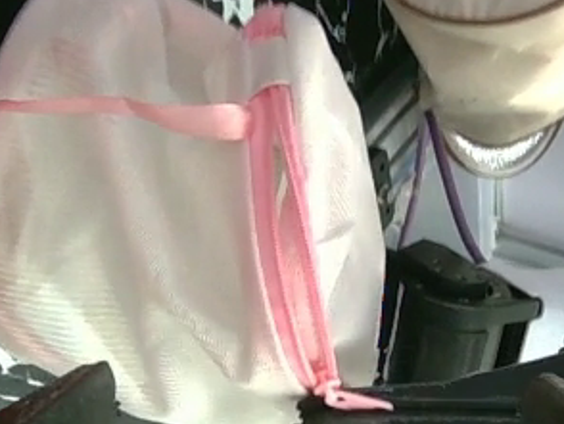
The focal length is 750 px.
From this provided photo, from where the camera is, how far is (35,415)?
4.33 inches

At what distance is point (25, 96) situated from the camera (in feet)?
0.746

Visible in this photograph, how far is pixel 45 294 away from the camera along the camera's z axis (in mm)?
227

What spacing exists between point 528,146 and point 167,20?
1.288 feet

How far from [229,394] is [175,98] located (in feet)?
0.297

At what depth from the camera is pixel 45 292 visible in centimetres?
22.7

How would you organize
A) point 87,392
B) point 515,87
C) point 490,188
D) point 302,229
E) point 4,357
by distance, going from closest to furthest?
point 87,392
point 302,229
point 4,357
point 515,87
point 490,188

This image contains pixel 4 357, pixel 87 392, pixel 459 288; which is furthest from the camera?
pixel 459 288

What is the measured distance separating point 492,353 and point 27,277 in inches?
10.52

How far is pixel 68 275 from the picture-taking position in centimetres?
22.6

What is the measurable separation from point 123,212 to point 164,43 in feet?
0.195

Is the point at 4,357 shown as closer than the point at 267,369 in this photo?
No

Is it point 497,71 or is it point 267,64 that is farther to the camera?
point 497,71

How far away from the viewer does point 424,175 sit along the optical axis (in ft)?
2.010

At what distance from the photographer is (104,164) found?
0.219 m

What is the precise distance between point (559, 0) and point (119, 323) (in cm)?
27.6

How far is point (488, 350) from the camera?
40.0 centimetres

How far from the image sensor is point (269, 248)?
199 mm

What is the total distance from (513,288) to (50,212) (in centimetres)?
28.0

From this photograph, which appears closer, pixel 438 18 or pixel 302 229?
pixel 302 229

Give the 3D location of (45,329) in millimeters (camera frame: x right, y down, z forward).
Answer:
(-72, 36, 230)

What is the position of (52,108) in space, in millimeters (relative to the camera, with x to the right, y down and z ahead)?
(-66, -29, 225)

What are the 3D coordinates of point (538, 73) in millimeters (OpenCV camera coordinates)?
(142, -76, 414)
